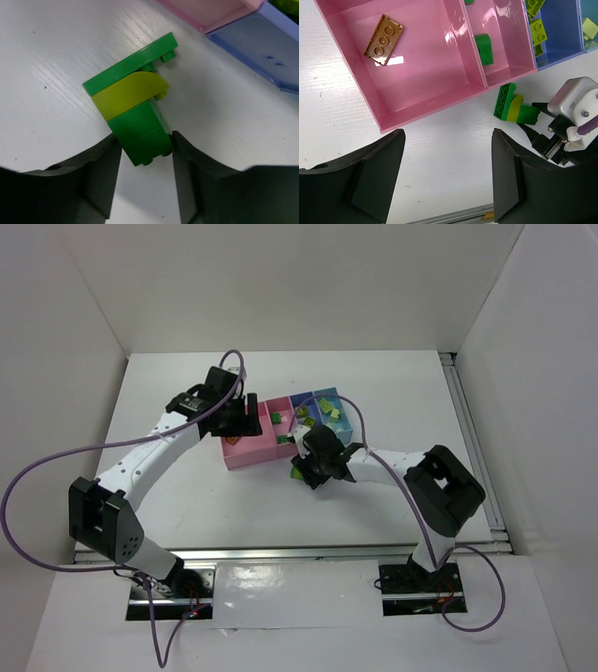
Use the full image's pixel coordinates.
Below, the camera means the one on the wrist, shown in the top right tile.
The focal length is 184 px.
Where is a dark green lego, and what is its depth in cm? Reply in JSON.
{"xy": [485, 48], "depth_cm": 27.5}
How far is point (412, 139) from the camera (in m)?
0.318
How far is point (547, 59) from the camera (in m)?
0.270
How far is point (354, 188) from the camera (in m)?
0.079
